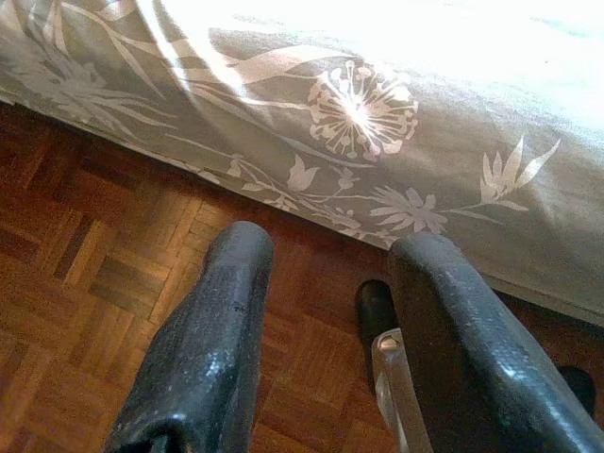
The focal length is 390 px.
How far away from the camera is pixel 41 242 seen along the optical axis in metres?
0.749

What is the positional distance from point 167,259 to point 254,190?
331 millimetres

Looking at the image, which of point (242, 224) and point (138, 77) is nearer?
point (242, 224)

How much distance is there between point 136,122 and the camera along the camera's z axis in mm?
423

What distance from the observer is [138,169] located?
75.3 cm

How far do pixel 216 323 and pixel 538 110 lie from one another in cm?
29.6

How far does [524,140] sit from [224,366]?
0.954 ft

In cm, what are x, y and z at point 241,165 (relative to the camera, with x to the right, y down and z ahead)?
(-6.7, -6.9, 41.8)

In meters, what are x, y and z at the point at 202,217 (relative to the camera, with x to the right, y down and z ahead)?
(-0.191, -0.020, 0.731)

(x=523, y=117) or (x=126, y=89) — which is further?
(x=126, y=89)

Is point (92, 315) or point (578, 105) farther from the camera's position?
point (92, 315)

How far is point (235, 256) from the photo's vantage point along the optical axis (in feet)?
0.261

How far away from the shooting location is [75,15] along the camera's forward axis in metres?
0.324

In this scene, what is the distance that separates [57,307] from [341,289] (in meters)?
0.547

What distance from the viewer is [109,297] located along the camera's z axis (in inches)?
28.58

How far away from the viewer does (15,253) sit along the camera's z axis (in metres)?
0.750

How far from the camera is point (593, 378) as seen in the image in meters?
0.637

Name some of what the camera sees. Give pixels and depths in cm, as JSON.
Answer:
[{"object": "wooden floor", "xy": [105, 284], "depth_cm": 72.9}]
